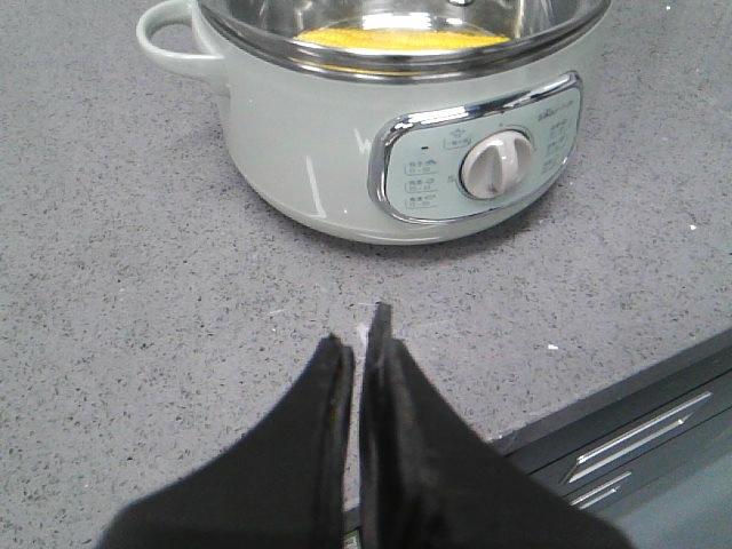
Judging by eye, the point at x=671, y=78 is 46.6 centimeters from the camera.
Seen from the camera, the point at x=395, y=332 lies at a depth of 32.1 centimeters.
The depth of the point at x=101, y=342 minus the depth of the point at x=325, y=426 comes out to 23.8 centimeters.
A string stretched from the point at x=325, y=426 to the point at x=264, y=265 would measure 27.7 centimeters.
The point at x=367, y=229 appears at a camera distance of 32.2 centimeters.
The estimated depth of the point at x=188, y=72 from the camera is 29.4 centimeters.
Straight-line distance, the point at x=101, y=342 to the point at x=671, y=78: 47.0 centimeters.
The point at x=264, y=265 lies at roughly 35.5 centimeters from the camera.
